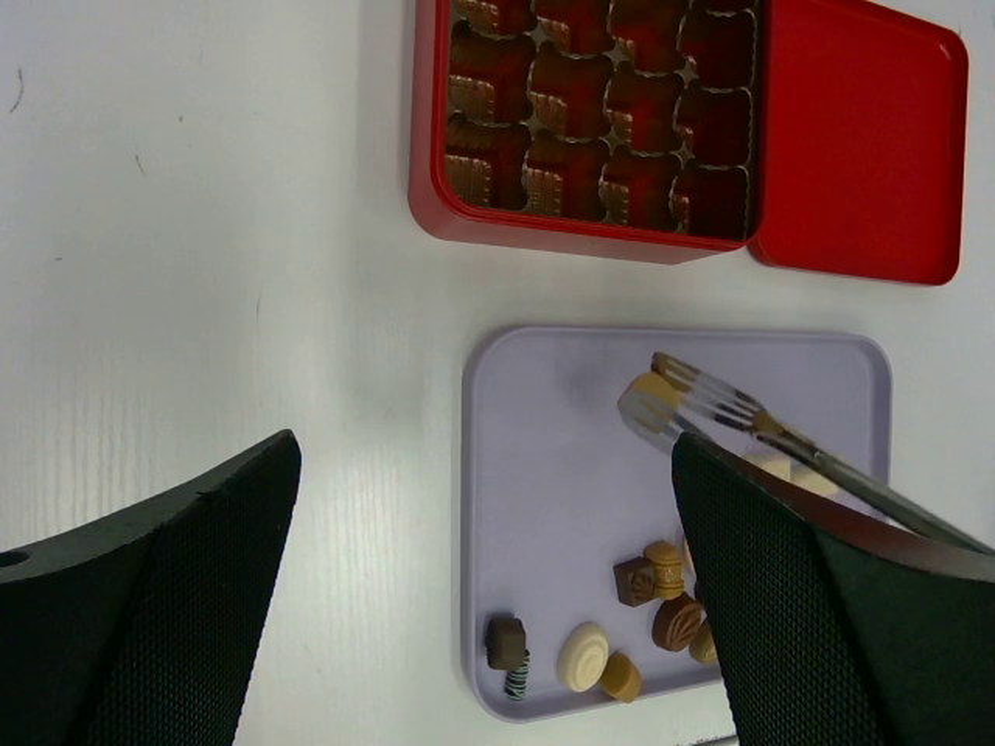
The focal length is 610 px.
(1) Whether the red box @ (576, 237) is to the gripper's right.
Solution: Yep.
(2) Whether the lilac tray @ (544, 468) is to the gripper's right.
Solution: Yep.
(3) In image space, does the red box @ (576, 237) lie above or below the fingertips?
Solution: Above.
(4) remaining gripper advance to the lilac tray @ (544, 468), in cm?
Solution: 10.1 cm.
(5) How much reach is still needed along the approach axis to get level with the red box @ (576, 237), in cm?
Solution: 16.6 cm.
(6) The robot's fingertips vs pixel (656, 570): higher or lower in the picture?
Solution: Higher.
